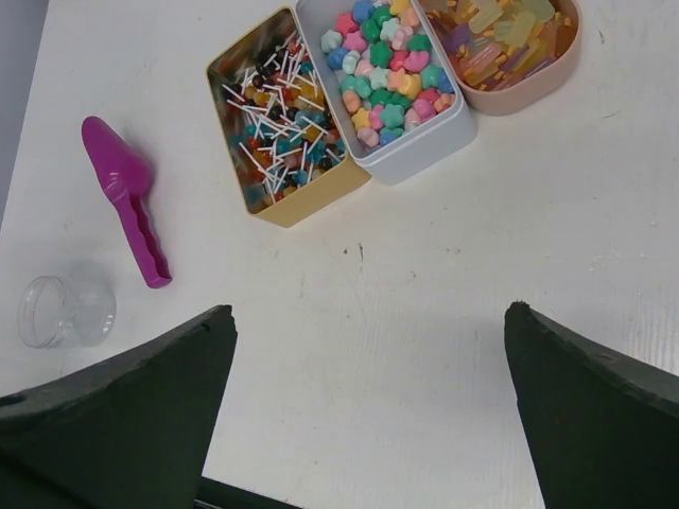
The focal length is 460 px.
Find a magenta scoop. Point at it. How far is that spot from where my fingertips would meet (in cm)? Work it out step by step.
Where the fingertips would meet: at (368, 313), depth ~ 14.9 cm
Magenta scoop: at (119, 164), depth ~ 51.1 cm
Forward = object depth - fingertip depth = 51.1 - 14.9 = 36.2 cm
Right of the fingertips ~ -28.3 cm
Down from the fingertips ~ -12.3 cm
Straight-line distance = sqrt(forward**2 + right**2 + down**2) = sqrt(36.2**2 + (-28.3)**2 + (-12.3)**2) = 47.6 cm
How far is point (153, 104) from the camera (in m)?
0.583
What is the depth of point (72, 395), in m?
0.076
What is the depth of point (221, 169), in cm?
51.3
